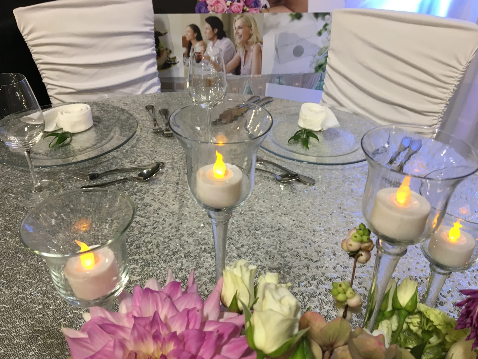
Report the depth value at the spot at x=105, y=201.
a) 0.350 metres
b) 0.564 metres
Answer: b)
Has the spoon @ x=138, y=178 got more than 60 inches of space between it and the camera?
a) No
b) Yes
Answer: a)
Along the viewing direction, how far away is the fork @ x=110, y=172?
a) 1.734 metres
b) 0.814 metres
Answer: b)
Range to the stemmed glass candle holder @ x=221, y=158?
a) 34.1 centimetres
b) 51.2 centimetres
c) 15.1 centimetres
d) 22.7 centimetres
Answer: b)
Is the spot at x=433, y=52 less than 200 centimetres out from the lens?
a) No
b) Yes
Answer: b)
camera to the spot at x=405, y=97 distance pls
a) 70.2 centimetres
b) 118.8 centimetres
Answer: b)
